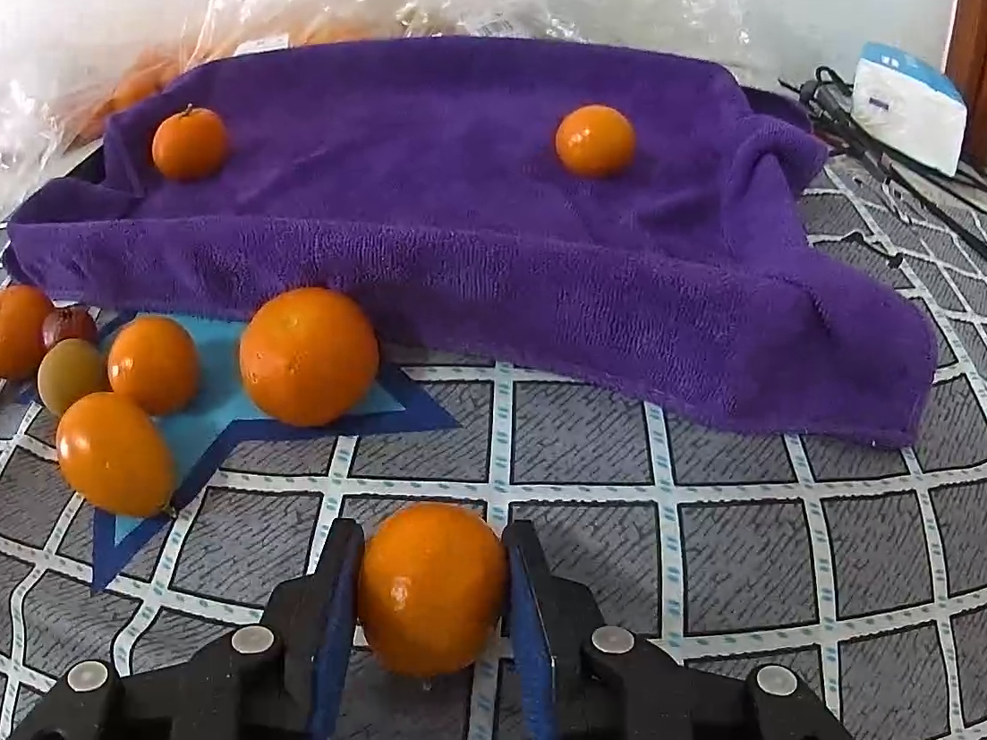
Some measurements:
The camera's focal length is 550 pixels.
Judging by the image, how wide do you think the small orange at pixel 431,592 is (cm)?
It measures about 2.8 centimetres.

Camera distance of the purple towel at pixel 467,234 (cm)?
I'd say 14.1 centimetres.

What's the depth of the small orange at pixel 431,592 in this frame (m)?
It's 0.095 metres away.

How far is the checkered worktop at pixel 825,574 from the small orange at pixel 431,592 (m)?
Somewhere around 0.099 metres.

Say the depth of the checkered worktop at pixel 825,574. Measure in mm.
Looks like 106 millimetres.

